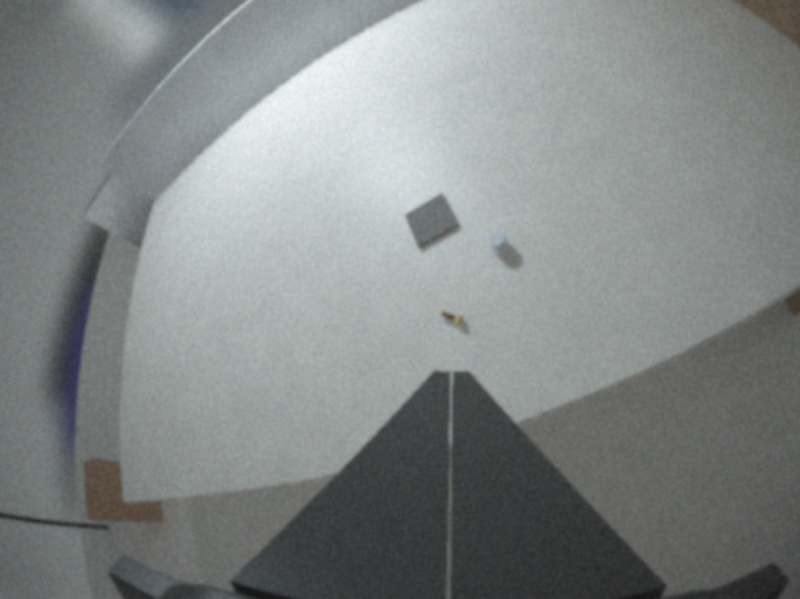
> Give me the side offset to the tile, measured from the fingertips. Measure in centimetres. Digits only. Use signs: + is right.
-2.8
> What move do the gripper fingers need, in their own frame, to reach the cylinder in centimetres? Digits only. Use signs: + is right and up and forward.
[5.5, 7.3, 28.7]
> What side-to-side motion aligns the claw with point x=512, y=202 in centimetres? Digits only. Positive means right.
7.9
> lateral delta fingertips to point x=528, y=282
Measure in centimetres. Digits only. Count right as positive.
8.9
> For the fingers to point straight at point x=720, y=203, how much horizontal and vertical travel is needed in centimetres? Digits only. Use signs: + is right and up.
[32.7, 13.0]
